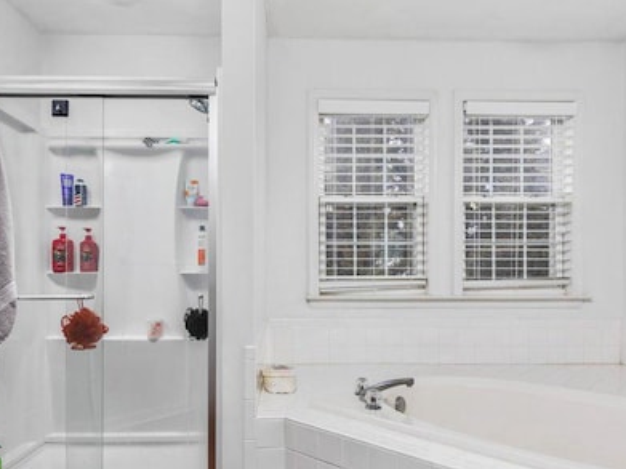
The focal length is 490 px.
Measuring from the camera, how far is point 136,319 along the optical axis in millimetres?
2002

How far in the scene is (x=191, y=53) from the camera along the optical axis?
9.64 ft

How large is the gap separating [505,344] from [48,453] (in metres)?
2.35

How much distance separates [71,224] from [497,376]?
6.84ft

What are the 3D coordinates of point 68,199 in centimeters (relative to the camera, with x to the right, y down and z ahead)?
(-100, -14, 197)

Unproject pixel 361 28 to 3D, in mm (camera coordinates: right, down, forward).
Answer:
(249, -1095, 2745)

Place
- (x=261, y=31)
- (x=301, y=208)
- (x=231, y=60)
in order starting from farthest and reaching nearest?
(x=301, y=208) > (x=261, y=31) > (x=231, y=60)

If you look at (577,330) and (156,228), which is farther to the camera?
(577,330)

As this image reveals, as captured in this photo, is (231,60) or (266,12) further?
(266,12)

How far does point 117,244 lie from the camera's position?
1989 mm

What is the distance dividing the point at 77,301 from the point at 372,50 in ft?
6.74

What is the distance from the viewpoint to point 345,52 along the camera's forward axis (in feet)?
9.39

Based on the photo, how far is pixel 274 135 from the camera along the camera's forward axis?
9.22 feet

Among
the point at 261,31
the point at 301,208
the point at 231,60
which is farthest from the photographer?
the point at 301,208

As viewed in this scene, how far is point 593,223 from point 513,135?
673 mm

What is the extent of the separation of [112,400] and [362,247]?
1.54 m

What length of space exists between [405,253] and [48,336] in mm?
1873

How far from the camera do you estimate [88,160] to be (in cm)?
199

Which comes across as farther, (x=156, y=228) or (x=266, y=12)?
(x=266, y=12)

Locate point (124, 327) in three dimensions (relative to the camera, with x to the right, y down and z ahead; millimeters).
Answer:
(-792, 390, 1989)

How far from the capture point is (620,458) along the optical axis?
1936 millimetres

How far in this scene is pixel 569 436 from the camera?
81.3 inches

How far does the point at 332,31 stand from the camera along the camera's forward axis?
2.77 metres
